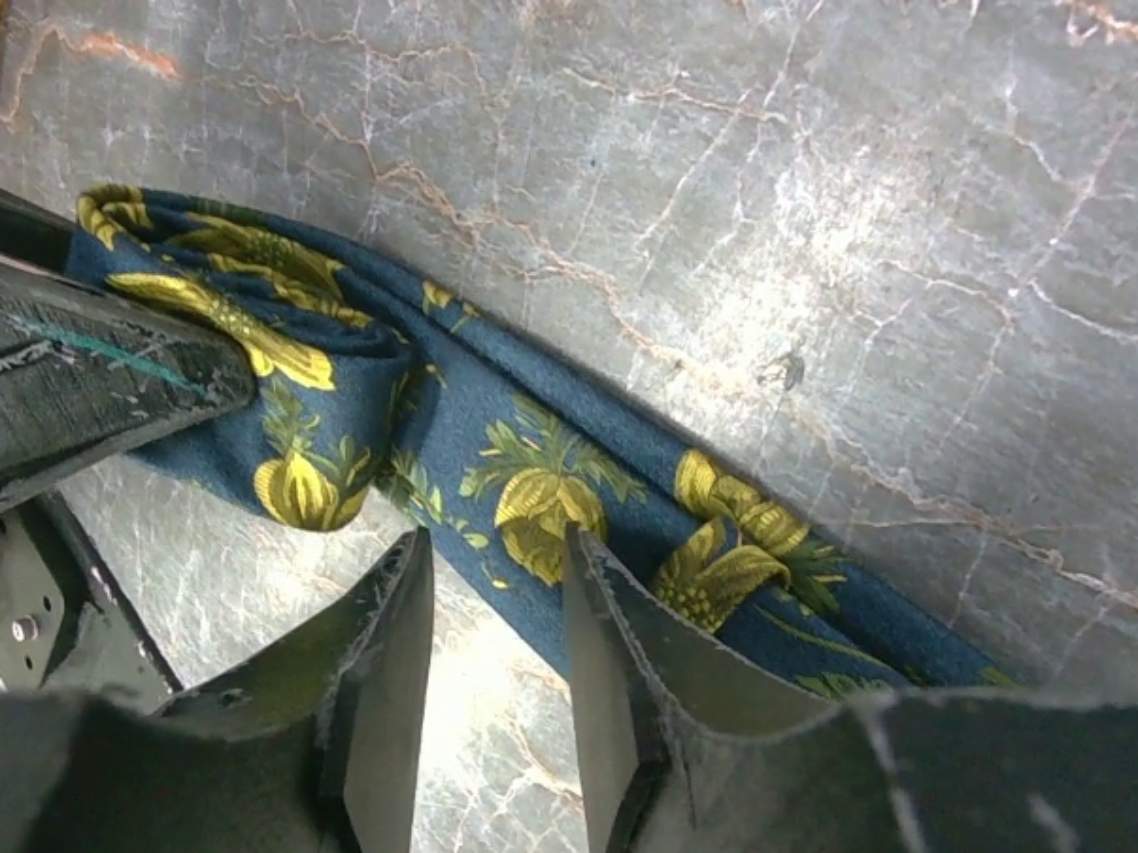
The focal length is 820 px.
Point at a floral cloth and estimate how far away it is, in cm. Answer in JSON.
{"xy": [418, 406], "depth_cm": 17.2}
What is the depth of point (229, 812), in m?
0.049
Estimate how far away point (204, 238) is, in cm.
17.2
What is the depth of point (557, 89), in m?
0.149
